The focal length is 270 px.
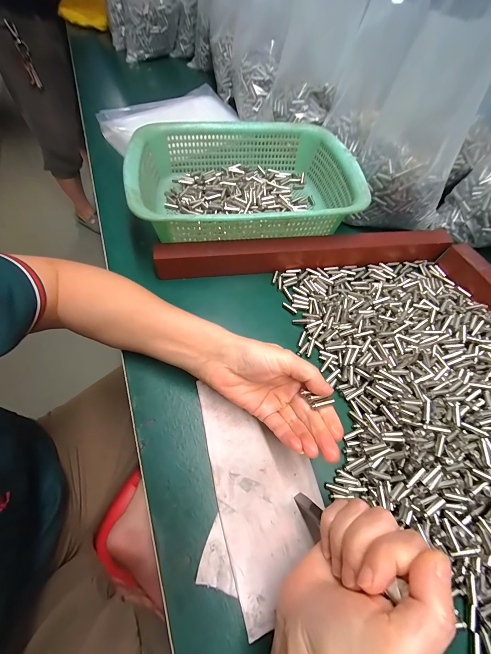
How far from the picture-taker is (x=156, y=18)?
0.594 meters

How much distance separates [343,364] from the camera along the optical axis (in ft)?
0.970

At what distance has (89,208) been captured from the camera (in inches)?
53.24

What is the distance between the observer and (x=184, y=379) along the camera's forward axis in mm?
279

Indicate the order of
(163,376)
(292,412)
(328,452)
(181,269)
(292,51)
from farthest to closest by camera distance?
1. (292,51)
2. (181,269)
3. (163,376)
4. (292,412)
5. (328,452)

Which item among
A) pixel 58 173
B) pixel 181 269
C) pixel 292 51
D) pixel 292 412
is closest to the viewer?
pixel 292 412

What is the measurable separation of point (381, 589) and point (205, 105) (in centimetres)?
73.8

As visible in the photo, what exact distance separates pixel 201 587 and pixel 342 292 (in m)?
0.318

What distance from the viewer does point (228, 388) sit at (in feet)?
0.767

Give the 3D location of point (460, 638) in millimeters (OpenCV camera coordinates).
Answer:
(160, 232, 199)

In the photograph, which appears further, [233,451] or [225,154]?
[225,154]

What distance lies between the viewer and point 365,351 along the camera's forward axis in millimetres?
292

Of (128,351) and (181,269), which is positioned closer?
(128,351)

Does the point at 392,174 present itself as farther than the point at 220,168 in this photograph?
No

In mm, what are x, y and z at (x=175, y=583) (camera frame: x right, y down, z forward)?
(-52, 192, 201)

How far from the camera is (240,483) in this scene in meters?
0.235

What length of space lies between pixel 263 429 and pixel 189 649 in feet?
0.510

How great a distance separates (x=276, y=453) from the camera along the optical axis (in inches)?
9.81

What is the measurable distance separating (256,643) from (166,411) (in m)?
0.178

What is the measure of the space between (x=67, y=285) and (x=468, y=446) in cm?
39.3

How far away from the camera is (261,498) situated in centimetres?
23.0

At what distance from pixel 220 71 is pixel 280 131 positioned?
310mm

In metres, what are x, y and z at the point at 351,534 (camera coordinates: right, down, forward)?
(0.064, 0.126, 0.162)
